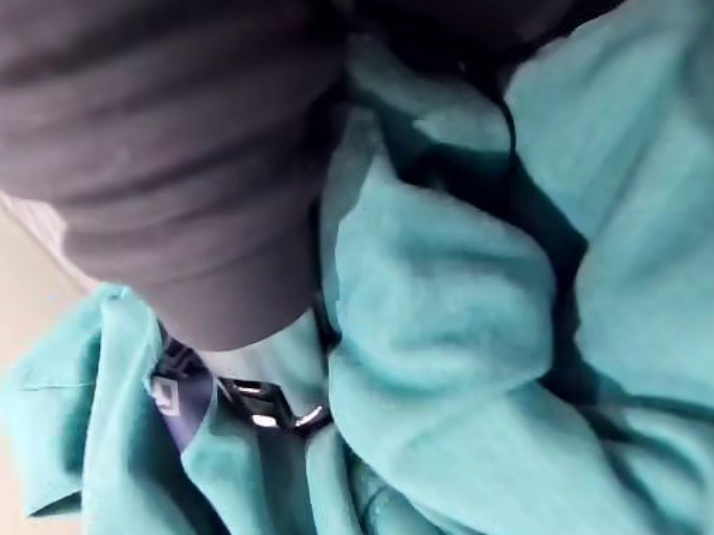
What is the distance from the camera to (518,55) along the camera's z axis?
0.090 metres

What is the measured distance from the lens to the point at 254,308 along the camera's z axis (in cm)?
8.7

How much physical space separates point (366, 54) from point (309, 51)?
0.014 metres

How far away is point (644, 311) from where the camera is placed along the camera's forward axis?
0.067 meters

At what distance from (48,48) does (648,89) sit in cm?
9.7

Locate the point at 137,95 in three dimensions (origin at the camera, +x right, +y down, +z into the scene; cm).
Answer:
(-4.1, -3.2, 7.8)

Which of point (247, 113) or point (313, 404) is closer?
point (247, 113)

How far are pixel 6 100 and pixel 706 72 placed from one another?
4.13 inches

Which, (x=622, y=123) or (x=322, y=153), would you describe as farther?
(x=322, y=153)

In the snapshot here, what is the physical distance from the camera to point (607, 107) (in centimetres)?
7.2

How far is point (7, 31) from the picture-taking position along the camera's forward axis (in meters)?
0.065

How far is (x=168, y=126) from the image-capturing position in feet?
0.249

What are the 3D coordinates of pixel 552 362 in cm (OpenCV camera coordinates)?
(3.4, 1.6, 7.6)

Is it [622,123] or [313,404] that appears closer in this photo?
[622,123]

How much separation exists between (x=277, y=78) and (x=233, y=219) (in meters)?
0.025

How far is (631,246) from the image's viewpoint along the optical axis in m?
0.067

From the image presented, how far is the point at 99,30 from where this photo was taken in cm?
7.3

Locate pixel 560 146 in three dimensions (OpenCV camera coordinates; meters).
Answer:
(0.035, -0.021, 0.079)

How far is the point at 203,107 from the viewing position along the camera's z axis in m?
0.077

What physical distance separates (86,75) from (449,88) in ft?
0.220

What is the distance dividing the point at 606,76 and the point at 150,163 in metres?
0.075
